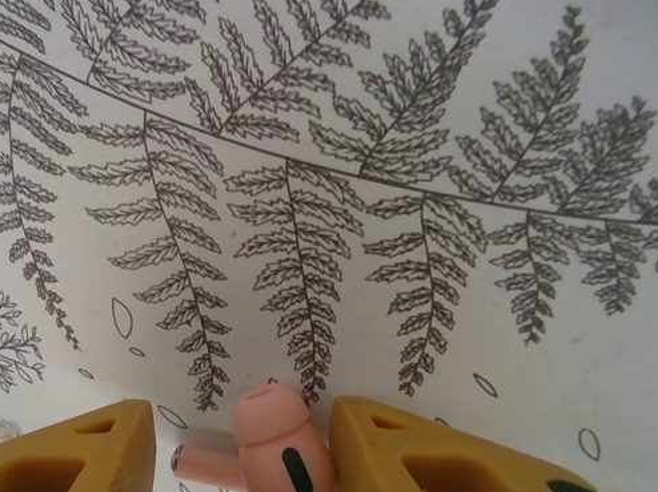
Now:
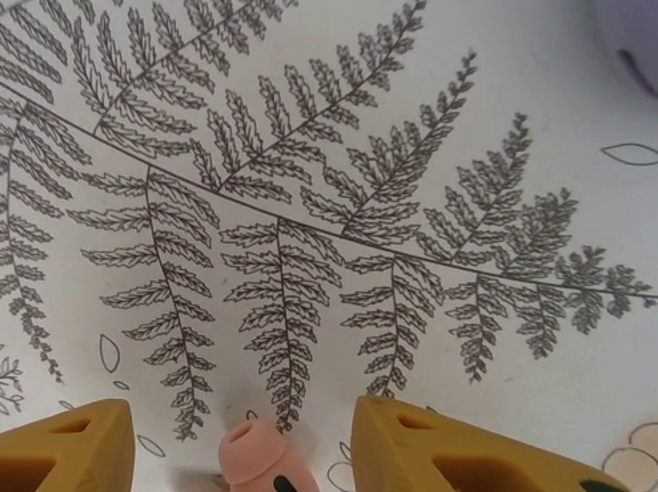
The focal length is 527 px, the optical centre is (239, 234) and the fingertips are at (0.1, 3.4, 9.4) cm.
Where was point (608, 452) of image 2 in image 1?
out of view
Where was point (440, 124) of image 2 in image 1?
[468, 31]
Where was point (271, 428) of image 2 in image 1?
[295, 397]
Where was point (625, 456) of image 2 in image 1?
out of view
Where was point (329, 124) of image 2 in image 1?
[336, 45]
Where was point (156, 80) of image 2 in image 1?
[145, 16]
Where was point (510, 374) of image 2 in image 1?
[577, 333]
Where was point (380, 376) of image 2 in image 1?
[415, 339]
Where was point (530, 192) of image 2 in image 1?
[590, 105]
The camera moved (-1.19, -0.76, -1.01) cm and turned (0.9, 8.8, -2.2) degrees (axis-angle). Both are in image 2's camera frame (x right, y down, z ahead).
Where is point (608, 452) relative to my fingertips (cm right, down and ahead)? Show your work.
Match in image 1: out of view, so can't triangulate
Estimated depth ≈ 9.7 cm
Right of the camera = (x − centre x) × depth ÷ focal length = (608 − 239) × 9.7 ÷ 527 = 6.8 cm
Down from the camera = (y − centre y) × depth ÷ focal length = (452 − 234) × 9.7 ÷ 527 = 4.0 cm
Offset = (right, down, depth) − fingertips = (6.8, 4.0, 9.7) − (0.1, 3.4, 9.4) = (6.7, 0.6, 0.3) cm
If I closed now, would that point be between the fingertips? no
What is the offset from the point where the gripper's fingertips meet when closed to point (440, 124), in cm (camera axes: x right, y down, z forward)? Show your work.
Match in image 1: (468, 31)
Lens distortion: small
Corrected for the turn = (468, 31) rotated by (-0.9, -8.8, 2.2) degrees = (383, 58)
Disparity in y = 58 − 124 = -66 px
Pixels from centre = 58 − 234 = -176 px
Depth = (focal length × move down − pixels from centre × move ahead) ÷ disparity = (527 × (-0.76) − (-176) × (-1.01)) ÷ (-66) = (-400.52 − 177.76) ÷ (-66) = -578.28 ÷ (-66) = 8.8 cm
Right of the camera = (x − centre x) × depth ÷ focal length = (440 − 239) × 8.8 ÷ 527 = 3.4 cm
Down from the camera = (y − centre y) × depth ÷ focal length = (124 − 234) × 8.8 ÷ 527 = -1.8 cm
Offset = (right, down, depth) − fingertips = (3.4, -1.8, 8.8) − (0.1, 3.4, 9.4) = (3.3, -5.2, -0.6) cm
If I closed now, would that point be between the fingertips? no
